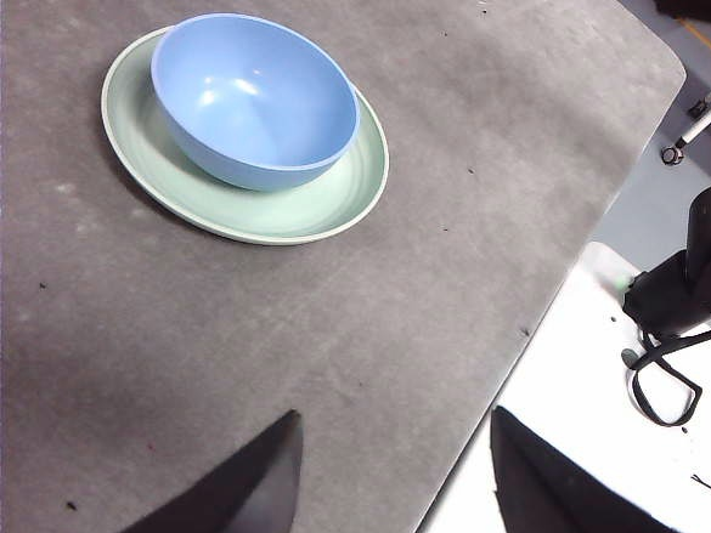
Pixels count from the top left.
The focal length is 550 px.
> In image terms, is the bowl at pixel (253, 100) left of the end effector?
Yes
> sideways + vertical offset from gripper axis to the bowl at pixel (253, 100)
Left by 111 millimeters, up by 61 millimeters
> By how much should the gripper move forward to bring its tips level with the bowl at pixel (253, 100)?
Roughly 341 millimeters
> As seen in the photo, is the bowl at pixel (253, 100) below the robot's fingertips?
No
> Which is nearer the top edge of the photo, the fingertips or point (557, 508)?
The fingertips
